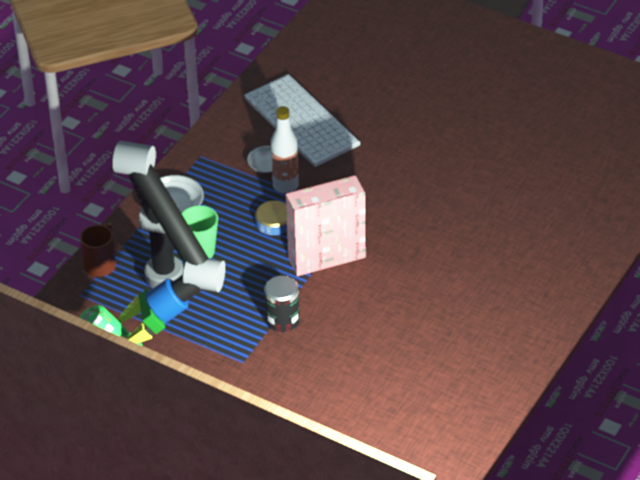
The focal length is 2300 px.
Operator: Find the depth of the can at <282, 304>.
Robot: Approximately 4.98 meters.
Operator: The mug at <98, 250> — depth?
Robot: Approximately 5.12 meters.
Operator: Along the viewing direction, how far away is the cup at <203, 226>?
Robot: Approximately 5.22 meters.
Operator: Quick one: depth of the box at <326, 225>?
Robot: Approximately 5.09 meters.
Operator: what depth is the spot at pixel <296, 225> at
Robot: Approximately 5.05 meters.
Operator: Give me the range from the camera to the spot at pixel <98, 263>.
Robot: Approximately 5.15 meters.
